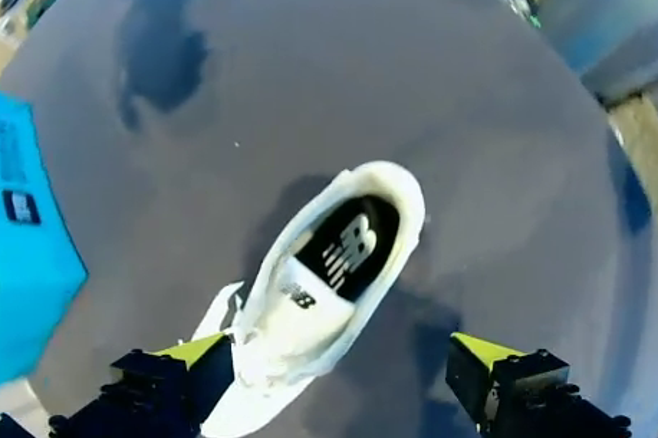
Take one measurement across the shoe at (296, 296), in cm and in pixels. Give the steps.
Real span ~ 7.4 cm
Edges: (258, 271), (357, 338)
Span in the image = sqrt((357 - 258)**2 + (338 - 271)**2) = 120 px
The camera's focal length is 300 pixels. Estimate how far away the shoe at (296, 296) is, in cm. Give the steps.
Distance = focal length * real span / span in the image = 300 * 7.4 / 120 = 18.5 cm
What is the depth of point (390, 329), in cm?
26.9
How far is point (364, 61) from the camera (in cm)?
28.5
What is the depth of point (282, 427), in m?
0.261
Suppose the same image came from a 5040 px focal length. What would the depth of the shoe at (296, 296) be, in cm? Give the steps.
Distance = focal length * real span / span in the image = 5040 * 7.4 / 120 = 310.8 cm
